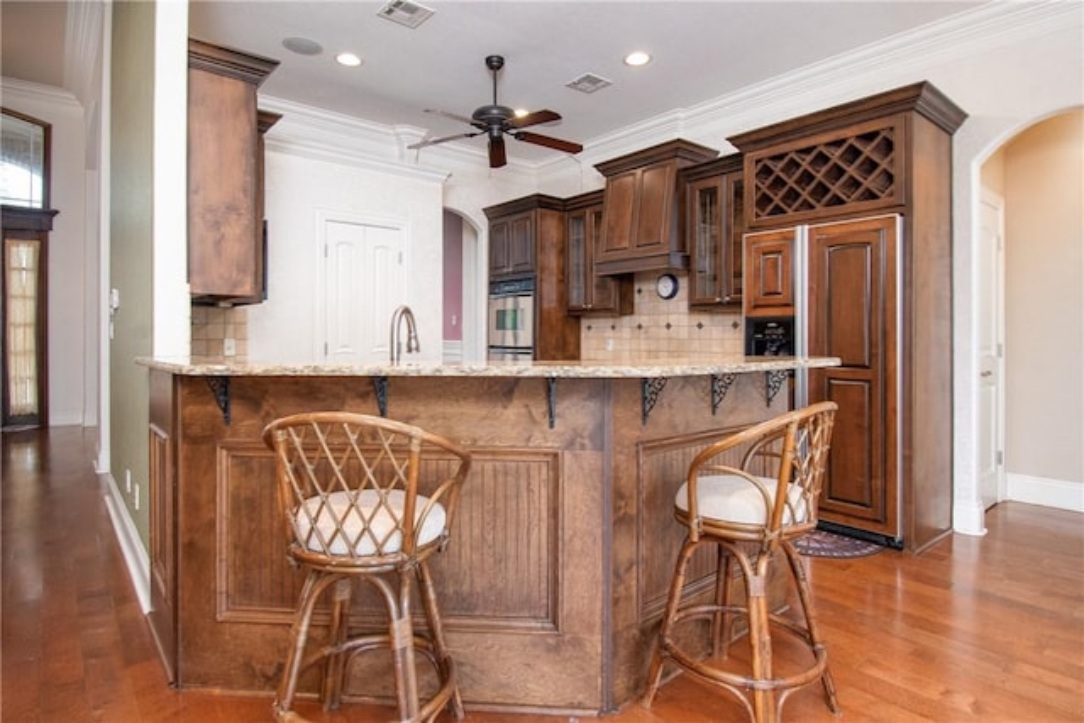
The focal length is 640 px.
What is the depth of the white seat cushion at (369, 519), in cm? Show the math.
Endpoints: (292, 523), (447, 523)
Physical span ≈ 39.1 cm
Apparent span = 447 − 292 = 155 px
Distance = focal length × physical span / apparent span = 640 × 39.1 / 155 = 161.4 cm
